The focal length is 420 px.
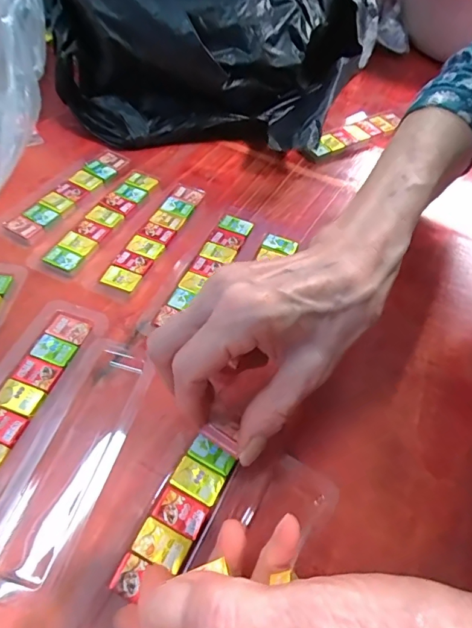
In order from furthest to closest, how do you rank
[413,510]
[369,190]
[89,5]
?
[89,5], [369,190], [413,510]

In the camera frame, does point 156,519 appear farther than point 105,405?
No

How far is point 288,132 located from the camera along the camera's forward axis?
367mm

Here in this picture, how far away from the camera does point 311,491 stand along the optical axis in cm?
22.4

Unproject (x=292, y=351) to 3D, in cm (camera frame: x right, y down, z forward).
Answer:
(2.7, 1.7, 19.6)

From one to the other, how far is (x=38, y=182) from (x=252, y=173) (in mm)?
188

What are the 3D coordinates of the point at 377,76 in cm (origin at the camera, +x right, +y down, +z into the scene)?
(17.1, -28.7, 50.2)

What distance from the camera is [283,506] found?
219 mm

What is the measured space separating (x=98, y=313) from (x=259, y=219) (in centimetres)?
15.3

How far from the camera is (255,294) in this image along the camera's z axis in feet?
0.59

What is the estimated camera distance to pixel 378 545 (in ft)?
0.69

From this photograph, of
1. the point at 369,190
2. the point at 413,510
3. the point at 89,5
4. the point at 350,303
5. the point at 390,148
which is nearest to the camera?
the point at 350,303

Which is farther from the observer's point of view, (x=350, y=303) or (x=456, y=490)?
(x=456, y=490)

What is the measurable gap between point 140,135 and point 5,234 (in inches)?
5.96

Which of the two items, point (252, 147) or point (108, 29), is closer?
point (108, 29)

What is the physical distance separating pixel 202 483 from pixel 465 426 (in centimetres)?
16.0

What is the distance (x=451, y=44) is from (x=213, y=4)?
33.7cm

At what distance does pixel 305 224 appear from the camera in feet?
1.14

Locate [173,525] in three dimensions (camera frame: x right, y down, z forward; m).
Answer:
(-0.031, 0.105, 0.206)

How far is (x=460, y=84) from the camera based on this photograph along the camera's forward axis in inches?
10.66

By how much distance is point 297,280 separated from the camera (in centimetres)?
19.3

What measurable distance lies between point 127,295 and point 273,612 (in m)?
0.22

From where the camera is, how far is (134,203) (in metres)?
0.34
